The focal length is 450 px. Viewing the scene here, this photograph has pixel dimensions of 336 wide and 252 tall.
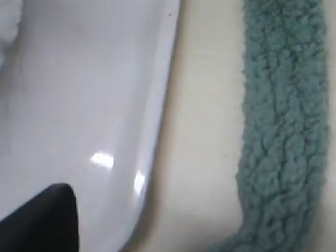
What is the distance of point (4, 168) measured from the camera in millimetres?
216

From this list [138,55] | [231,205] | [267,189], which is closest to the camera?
[267,189]

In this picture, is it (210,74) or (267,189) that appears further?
(210,74)

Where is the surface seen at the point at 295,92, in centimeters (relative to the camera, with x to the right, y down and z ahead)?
(4.9, -1.3, 17.1)

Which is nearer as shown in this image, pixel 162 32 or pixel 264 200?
pixel 264 200

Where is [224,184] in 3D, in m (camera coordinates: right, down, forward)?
(0.023, 0.023, 0.184)

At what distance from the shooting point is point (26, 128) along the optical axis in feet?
0.712

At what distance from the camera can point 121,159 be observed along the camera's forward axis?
19.8cm

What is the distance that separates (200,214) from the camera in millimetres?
184

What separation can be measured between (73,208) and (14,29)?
0.385 feet

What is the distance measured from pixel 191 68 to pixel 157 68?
0.049 feet

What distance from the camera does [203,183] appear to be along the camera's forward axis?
0.612ft

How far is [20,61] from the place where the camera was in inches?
8.91

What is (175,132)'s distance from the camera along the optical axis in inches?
7.66

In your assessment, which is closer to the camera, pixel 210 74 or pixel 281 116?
pixel 281 116

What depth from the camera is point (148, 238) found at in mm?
188

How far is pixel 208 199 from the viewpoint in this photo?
18.5 centimetres

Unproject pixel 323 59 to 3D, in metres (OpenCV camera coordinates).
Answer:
(0.060, -0.026, 0.172)

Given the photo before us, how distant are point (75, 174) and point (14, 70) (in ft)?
0.208

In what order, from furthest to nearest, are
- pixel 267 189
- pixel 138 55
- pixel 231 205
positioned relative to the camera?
pixel 138 55 > pixel 231 205 > pixel 267 189

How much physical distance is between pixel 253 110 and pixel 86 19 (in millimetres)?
98

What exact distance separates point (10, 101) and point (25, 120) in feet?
0.043

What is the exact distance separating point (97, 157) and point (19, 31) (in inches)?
3.15
